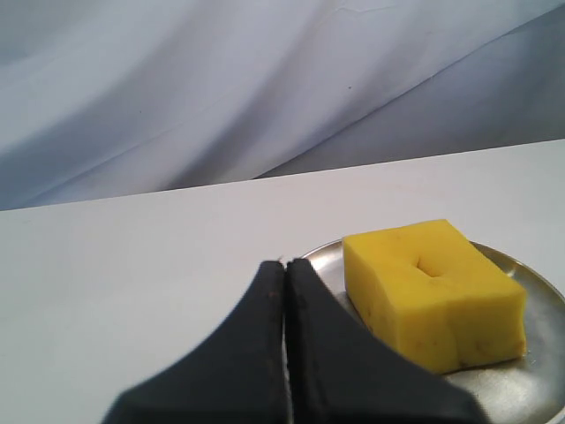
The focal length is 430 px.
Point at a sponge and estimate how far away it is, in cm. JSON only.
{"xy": [433, 292], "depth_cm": 23.3}
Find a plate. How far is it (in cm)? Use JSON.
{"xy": [534, 398], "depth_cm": 22.2}
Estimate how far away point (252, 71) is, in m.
0.660
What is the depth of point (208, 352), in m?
0.071
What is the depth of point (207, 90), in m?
0.668
